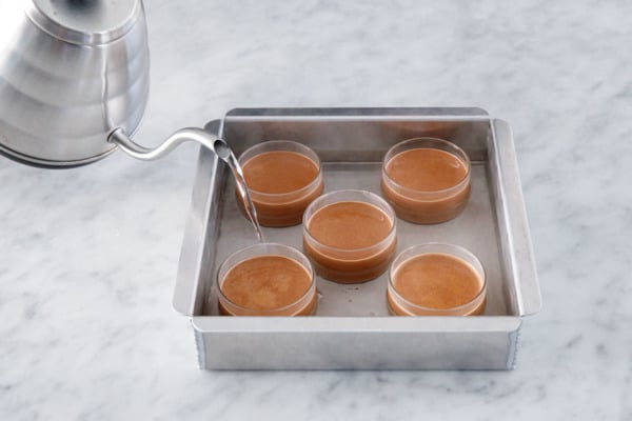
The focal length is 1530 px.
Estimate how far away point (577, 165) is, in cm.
124.5
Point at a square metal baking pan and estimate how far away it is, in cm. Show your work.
Location: (363, 304)
Endpoints: (180, 260), (528, 238)
Size in pixels = sqrt((528 - 180)**2 + (260 - 238)**2) = 349 px
Physical size ~ 25.5 cm
Distance = focal length * physical size / size in pixels = 1530 * 25.5 / 349 = 111.8 cm
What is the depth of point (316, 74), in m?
1.36
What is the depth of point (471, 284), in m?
1.11
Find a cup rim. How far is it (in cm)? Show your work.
Location: (271, 311)
Endpoints: (215, 281), (315, 277)
Size in pixels = sqrt((315 - 215)**2 + (281 - 277)**2) = 100 px
Physical size ~ 7.1 cm
Distance = focal length * physical size / size in pixels = 1530 * 7.1 / 100 = 108.6 cm
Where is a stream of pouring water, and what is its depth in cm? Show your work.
Location: (239, 183)
Endpoints: (219, 139), (264, 241)
Size in pixels = sqrt((264 - 219)**2 + (241 - 139)**2) = 111 px
Physical size ~ 8.0 cm
Distance = focal length * physical size / size in pixels = 1530 * 8.0 / 111 = 110.3 cm
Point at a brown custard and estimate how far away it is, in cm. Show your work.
Location: (436, 286)
Endpoints: (392, 283), (481, 288)
Size in pixels = sqrt((481 - 392)**2 + (288 - 283)**2) = 89 px
Physical size ~ 6.5 cm
Distance = focal length * physical size / size in pixels = 1530 * 6.5 / 89 = 111.7 cm
